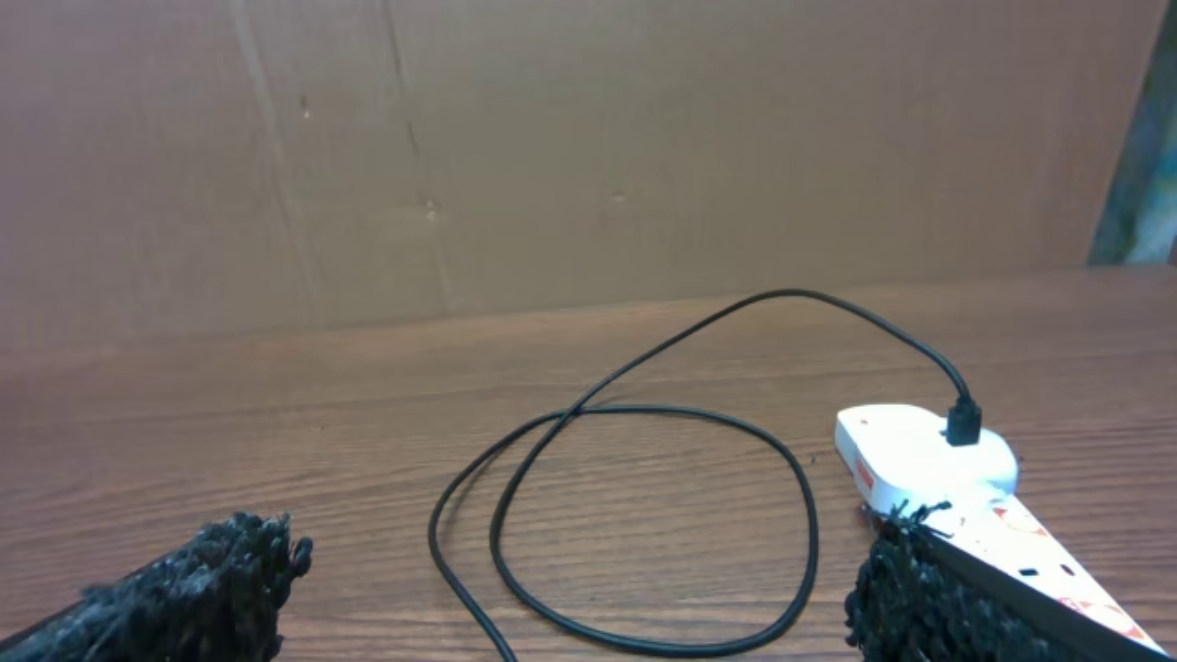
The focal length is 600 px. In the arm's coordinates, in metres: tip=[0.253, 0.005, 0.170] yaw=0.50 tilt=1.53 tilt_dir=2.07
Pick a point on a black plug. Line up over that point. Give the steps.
Black plug: pixel (962, 434)
Where the gripper would land: below the image
Gap right in the image ≈ 0.175 m
Gap up in the image ≈ 0.170 m
Image right, in the arm's axes = (cos(yaw), sin(yaw)) = (cos(0.50), sin(0.50)) = (0.878, 0.479)
Image up, in the arm's axes = (-sin(yaw), cos(yaw)) = (-0.479, 0.878)
Move = gap right × image right + gap up × image up = 0.175 × (0.878, 0.479) + 0.170 × (-0.479, 0.878) = (0.072, 0.233) m
New position = tip + move = (0.253, 0.005) + (0.072, 0.233) = (0.325, 0.238) m
Length of the move = √(0.072² + 0.233²) = 0.244 m
Lined up before the move (within 0.02 m)? 0.244 ≥ 0.02, so no
